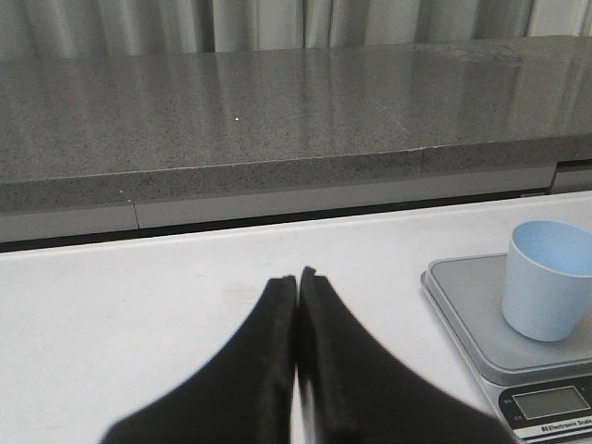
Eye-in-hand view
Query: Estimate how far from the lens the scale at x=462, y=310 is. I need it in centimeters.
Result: 42.6 cm
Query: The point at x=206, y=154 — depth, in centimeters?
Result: 59.0 cm
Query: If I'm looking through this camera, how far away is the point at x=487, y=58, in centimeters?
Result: 102.5 cm
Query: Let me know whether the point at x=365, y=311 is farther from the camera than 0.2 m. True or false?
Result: true
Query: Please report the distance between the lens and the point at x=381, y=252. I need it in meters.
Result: 0.563 m
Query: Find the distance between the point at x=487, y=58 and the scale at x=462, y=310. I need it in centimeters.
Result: 78.2 cm
